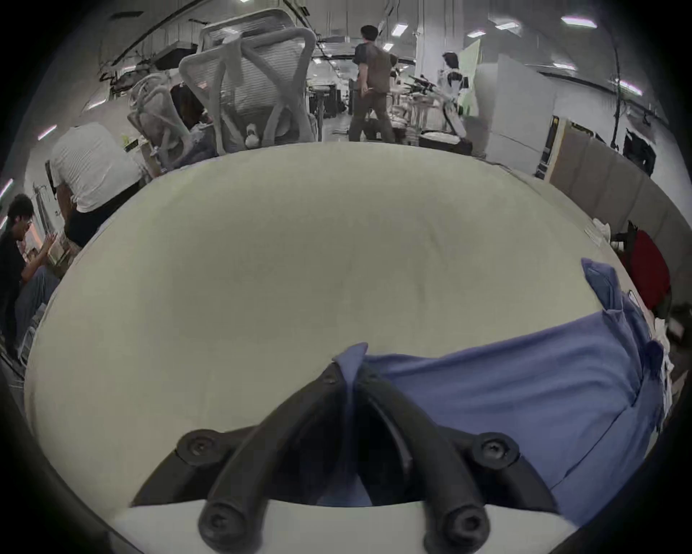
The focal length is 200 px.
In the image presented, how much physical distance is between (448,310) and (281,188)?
33.1 centimetres

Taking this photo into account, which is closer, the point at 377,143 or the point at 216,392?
the point at 216,392

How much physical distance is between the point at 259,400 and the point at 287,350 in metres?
0.042

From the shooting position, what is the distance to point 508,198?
1.186 feet

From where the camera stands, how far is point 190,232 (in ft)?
0.833

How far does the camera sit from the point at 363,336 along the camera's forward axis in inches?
5.90

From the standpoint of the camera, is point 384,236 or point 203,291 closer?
point 203,291

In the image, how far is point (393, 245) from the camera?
0.737 feet

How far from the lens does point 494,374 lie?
11.4cm

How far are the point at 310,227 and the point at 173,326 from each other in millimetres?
190

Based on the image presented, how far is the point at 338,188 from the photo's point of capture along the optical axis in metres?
0.330

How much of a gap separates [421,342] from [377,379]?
70 millimetres

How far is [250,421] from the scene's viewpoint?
0.103 metres

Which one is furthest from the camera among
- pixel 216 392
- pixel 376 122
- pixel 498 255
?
pixel 376 122

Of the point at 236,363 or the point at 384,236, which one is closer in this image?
the point at 236,363

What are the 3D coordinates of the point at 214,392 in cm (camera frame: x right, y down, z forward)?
(-9.6, 8.3, 11.3)

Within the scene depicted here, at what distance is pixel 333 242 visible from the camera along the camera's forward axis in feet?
0.746

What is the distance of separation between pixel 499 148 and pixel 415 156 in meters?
2.743

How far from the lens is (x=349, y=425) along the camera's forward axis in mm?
81

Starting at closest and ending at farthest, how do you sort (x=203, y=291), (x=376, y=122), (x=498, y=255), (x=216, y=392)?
1. (x=216, y=392)
2. (x=203, y=291)
3. (x=498, y=255)
4. (x=376, y=122)

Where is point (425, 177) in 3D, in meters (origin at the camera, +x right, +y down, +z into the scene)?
(0.169, -0.215, 0.388)

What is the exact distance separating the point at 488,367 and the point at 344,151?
1.987 ft

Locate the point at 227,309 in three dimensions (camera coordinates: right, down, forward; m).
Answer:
(-0.107, 0.029, 0.163)
